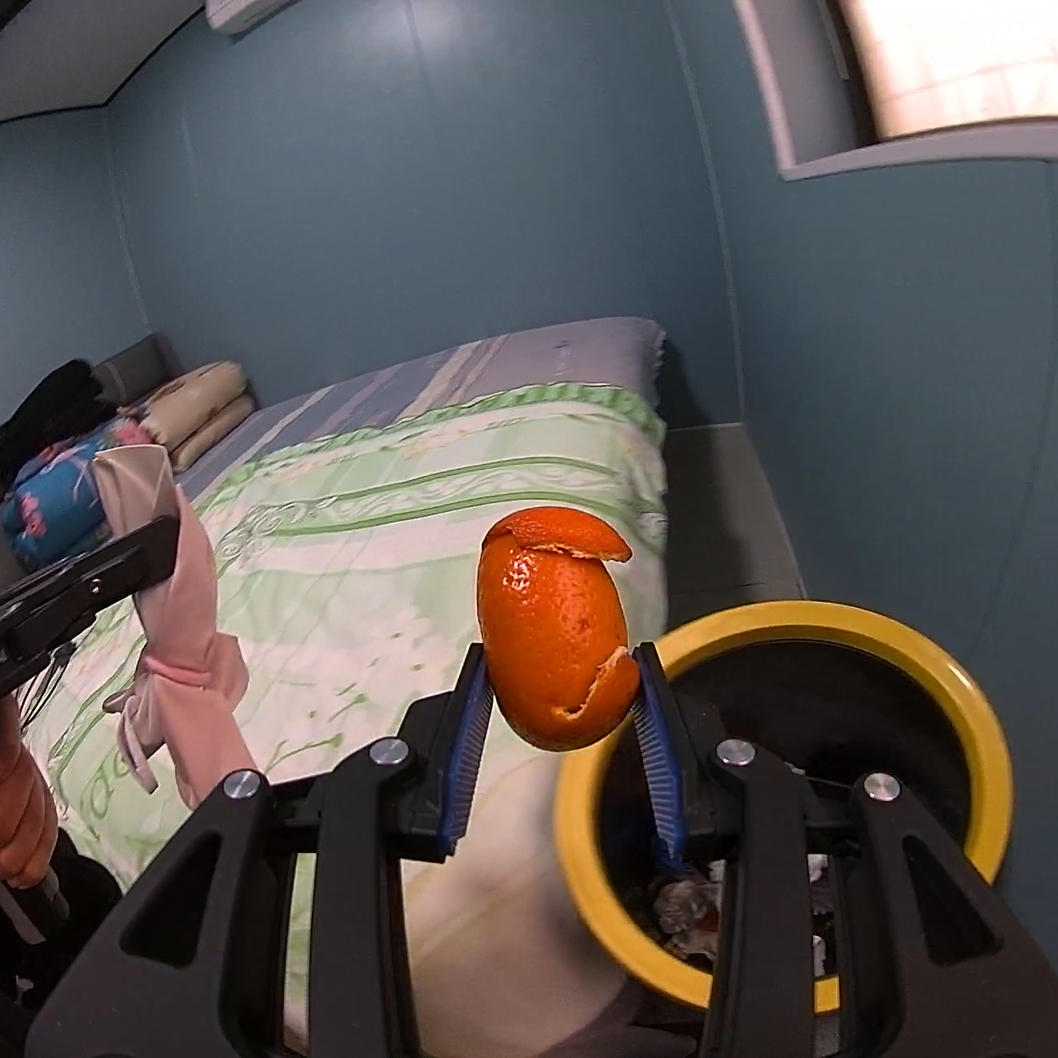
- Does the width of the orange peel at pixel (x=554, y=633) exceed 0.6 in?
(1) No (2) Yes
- 2
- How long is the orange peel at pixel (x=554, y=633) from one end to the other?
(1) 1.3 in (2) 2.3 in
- 2
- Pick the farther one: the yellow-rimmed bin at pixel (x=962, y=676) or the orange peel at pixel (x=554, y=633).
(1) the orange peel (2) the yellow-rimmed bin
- 2
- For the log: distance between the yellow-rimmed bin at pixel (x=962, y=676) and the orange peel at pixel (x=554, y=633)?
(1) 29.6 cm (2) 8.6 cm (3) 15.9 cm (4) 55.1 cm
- 1
